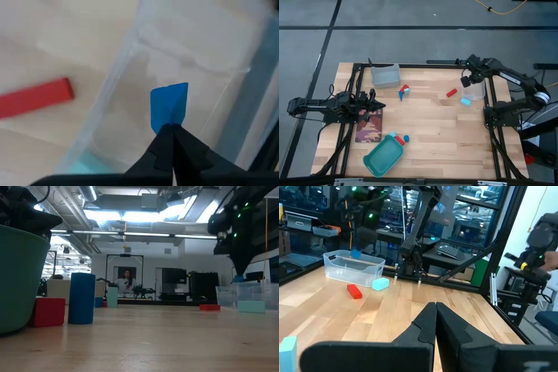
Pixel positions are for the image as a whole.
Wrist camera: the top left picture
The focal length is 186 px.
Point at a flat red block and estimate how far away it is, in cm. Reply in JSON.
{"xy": [30, 98], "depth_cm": 18.9}
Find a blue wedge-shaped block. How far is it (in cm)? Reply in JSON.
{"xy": [167, 106], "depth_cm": 11.7}
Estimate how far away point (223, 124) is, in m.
0.231
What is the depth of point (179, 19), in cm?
20.4
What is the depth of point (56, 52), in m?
0.193
